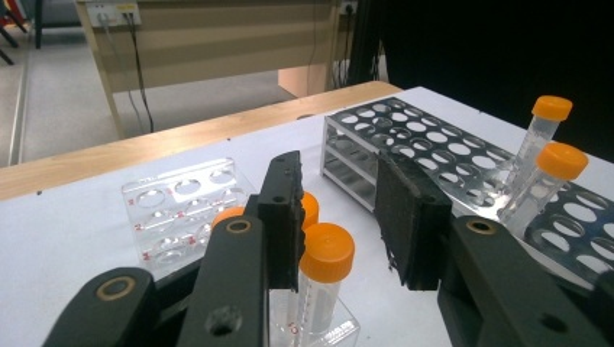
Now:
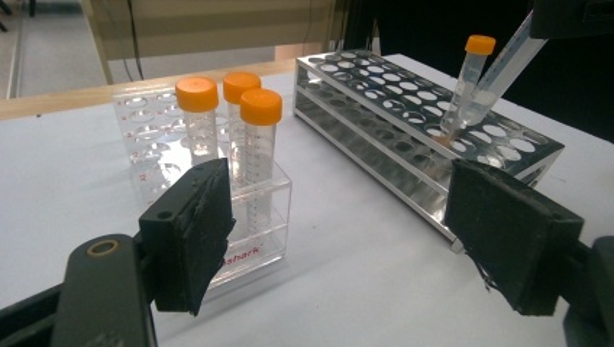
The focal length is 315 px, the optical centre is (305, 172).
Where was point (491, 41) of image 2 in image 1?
[567, 105]
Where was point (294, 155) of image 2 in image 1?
hidden
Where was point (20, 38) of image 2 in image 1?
[27, 70]
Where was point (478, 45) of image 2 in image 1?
[550, 110]
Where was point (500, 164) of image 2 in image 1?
[608, 270]
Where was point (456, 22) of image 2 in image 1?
[467, 41]
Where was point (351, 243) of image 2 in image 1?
out of view
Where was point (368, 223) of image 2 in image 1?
[431, 326]
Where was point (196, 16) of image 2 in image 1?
[200, 45]
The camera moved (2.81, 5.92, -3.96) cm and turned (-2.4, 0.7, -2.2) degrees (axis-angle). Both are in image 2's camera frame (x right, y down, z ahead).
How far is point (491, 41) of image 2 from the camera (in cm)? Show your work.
Match in image 1: (567, 105)
Lens distortion: small
Without the rotation = (567, 105) rotated by (2.4, -0.7, 2.2) degrees = (566, 102)
Disparity in x = 566 - 491 = 75 px
Pixels from centre = 566 - 305 = 261 px
Depth = (focal length * move right - pixels from centre * move ahead) / disparity = (315 * 2.81 - 261 * (-3.96)) / 75 = (885.15 - (-1033.56)) / 75 = 1918.71 / 75 = 25.6 cm
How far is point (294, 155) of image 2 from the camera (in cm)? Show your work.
Match in image 1: hidden, so can't triangulate
Depth: about 32.7 cm
